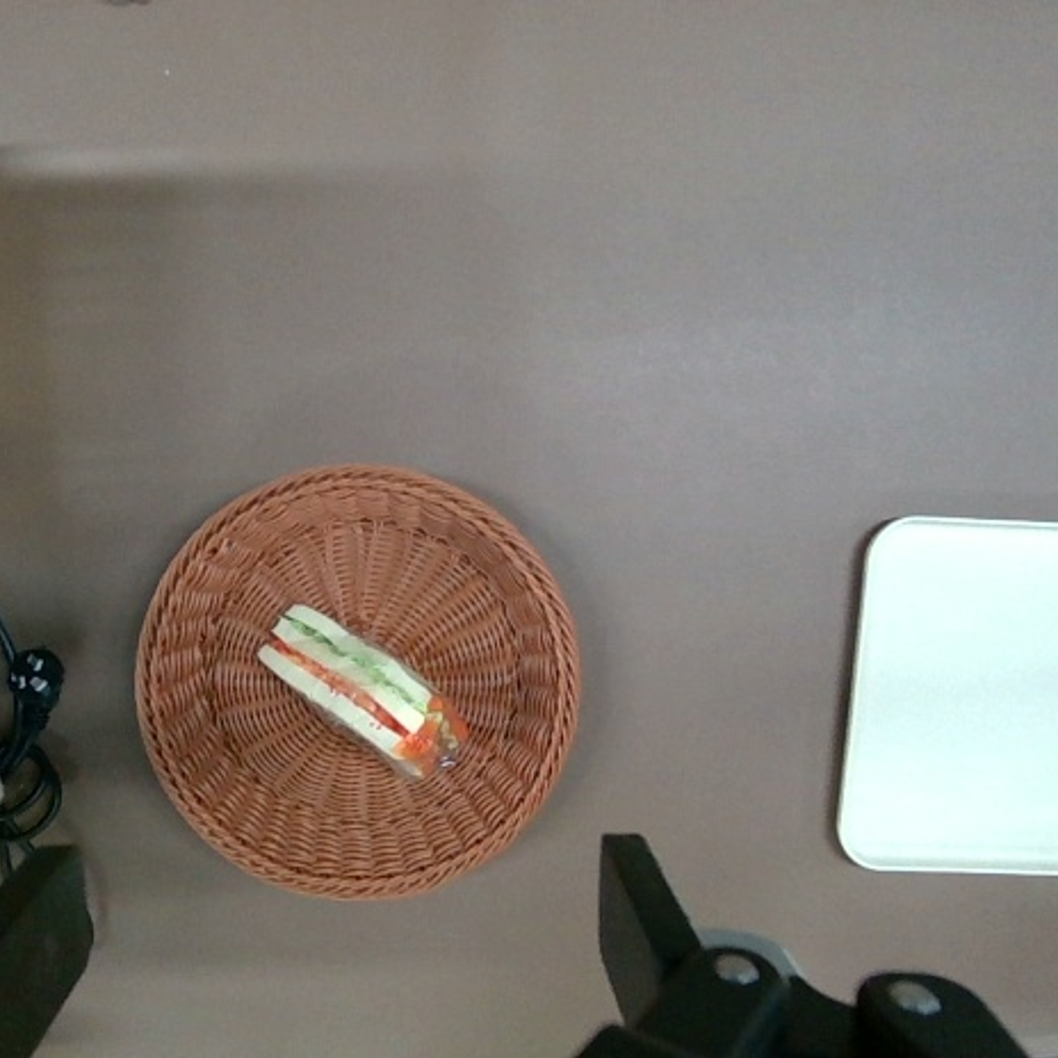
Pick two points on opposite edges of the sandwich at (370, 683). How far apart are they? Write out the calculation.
Real size ~ 5.1 cm
Edges: (340, 724), (391, 657)
Apparent size = sqrt((391 - 340)**2 + (724 - 657)**2) = 84 px
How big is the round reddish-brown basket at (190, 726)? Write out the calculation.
Real size ~ 29.3 cm
Edges: (135, 682), (578, 682)
Apparent size = 578 - 135 = 443 px
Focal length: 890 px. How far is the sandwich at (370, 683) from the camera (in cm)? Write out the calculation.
Distance = focal length * real size / apparent size = 890 * 5.1 / 84 = 54.0 cm
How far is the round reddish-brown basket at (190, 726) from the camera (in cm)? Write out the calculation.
Distance = focal length * real size / apparent size = 890 * 29.3 / 443 = 58.9 cm
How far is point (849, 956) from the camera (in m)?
0.67
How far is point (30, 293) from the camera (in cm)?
60.3
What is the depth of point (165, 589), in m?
0.57
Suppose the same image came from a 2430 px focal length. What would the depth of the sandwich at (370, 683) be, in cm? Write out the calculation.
Distance = focal length * real size / apparent size = 2430 * 5.1 / 84 = 147.5 cm
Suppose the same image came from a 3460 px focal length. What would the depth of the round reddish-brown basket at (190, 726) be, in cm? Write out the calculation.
Distance = focal length * real size / apparent size = 3460 * 29.3 / 443 = 228.8 cm
